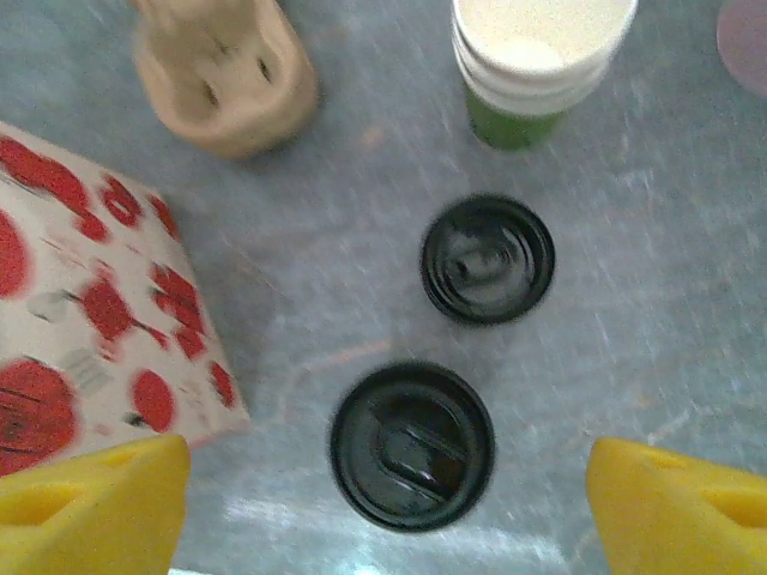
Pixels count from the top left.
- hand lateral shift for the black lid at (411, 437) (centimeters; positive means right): 1.1
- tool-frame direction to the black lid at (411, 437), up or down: down
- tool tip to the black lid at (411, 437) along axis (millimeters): 111
